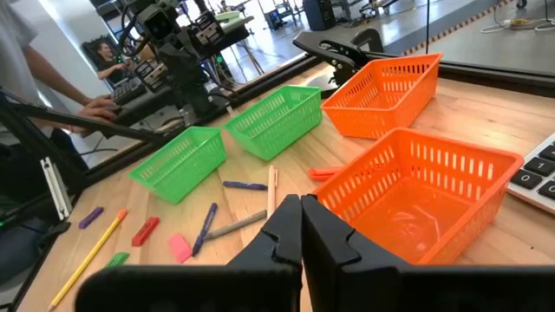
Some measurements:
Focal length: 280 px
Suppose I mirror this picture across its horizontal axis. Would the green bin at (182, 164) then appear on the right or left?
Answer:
left
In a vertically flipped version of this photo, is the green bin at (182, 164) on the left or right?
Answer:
left
